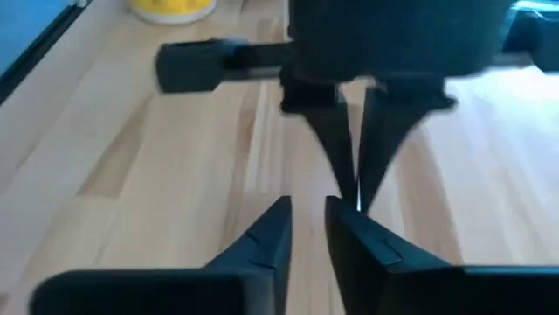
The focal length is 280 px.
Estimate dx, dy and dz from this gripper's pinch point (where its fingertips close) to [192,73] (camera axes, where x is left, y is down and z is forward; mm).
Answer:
(53, -56, 19)

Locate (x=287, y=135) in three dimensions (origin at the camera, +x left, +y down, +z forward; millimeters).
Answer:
(-2, -21, 268)

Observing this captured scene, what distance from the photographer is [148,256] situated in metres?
0.20

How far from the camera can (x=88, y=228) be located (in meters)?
0.20

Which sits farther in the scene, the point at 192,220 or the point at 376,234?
the point at 192,220

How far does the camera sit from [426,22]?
6.6 cm

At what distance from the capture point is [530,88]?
1.127 feet

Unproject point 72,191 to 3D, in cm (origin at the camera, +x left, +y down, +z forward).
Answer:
(16.6, 2.7, 21.8)

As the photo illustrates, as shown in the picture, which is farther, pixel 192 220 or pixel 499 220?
pixel 499 220

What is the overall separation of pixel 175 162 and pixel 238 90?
0.334ft

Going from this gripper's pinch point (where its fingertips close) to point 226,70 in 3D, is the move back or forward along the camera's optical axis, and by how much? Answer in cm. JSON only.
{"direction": "forward", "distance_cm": 2.0}

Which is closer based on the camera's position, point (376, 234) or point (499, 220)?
point (376, 234)

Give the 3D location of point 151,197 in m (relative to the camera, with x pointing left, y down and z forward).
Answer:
(0.106, 0.032, 0.221)

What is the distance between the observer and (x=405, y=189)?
0.25 meters

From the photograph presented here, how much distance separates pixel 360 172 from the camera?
156 mm

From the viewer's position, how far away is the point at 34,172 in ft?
0.73

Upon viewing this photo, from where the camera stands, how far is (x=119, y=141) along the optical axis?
24.6cm

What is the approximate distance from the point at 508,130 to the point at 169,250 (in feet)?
1.15

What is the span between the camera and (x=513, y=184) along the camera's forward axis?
261 millimetres

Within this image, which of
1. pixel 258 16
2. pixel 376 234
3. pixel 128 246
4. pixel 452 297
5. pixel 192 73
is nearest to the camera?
pixel 452 297

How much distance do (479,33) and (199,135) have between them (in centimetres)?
22.9

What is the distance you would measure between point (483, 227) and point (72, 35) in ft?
1.51

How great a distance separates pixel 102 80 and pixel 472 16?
320mm

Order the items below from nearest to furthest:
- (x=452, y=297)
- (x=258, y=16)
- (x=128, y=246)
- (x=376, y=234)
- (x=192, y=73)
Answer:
(x=452, y=297) → (x=376, y=234) → (x=192, y=73) → (x=128, y=246) → (x=258, y=16)

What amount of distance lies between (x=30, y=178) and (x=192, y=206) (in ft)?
0.43

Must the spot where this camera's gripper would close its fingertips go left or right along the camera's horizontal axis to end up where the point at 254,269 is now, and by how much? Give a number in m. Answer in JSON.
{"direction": "left", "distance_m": 0.017}

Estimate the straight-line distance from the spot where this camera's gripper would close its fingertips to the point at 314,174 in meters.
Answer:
0.14
